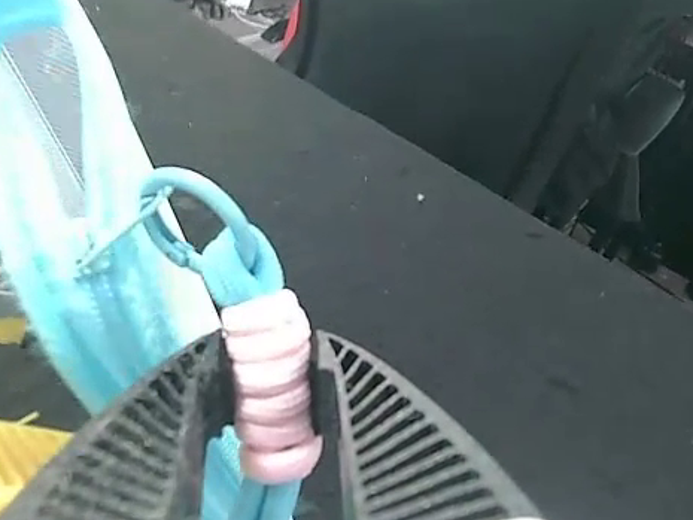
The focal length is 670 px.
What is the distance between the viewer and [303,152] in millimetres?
499

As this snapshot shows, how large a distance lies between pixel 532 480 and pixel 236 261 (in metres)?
0.262

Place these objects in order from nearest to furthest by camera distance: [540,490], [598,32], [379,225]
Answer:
1. [540,490]
2. [379,225]
3. [598,32]

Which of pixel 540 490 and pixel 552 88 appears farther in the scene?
pixel 552 88

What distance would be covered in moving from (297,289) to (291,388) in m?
0.275

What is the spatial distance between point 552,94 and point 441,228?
0.294 metres

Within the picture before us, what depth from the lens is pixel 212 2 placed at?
6.815ft

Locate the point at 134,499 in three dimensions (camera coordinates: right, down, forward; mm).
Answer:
(-27, 30, 85)

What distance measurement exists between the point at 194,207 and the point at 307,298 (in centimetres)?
10.0

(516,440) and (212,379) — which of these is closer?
(212,379)

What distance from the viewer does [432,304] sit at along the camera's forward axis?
41.4cm

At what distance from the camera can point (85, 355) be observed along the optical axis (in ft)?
0.470

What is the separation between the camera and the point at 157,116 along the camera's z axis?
1.614 ft

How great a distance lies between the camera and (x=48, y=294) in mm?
138

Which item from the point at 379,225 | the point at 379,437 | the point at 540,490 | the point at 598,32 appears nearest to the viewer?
the point at 379,437

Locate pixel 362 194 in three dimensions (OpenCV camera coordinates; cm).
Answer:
(1.2, -4.7, 47.8)

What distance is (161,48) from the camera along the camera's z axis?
1.847 feet

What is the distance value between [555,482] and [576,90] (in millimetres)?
442

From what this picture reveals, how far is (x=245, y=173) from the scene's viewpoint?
466 millimetres

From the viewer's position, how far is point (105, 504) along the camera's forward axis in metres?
0.084

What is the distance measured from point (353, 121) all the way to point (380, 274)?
0.567 feet

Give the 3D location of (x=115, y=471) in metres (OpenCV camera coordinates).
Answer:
(-0.030, 0.028, 0.089)

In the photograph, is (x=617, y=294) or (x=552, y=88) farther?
(x=552, y=88)
